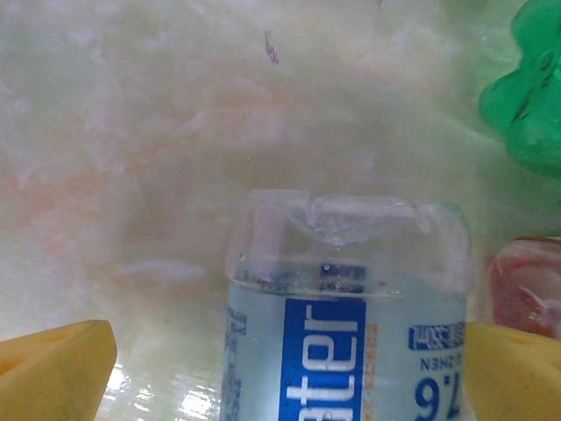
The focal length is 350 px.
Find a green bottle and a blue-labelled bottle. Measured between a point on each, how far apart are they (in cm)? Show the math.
Green bottle: pixel (521, 104), depth ≈ 10.4 cm
Blue-labelled bottle: pixel (349, 287), depth ≈ 6.9 cm
Gap in the image plane ≈ 7.6 cm
Depth gap = 10.4 - 6.9 = 3.5 cm
Total distance = sqrt(gap in the image plane^2 + depth gap^2) = sqrt(7.6^2 + 3.5^2) = 8.4 cm
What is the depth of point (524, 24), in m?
0.107
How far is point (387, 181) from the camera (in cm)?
12.7
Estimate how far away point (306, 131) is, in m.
0.125
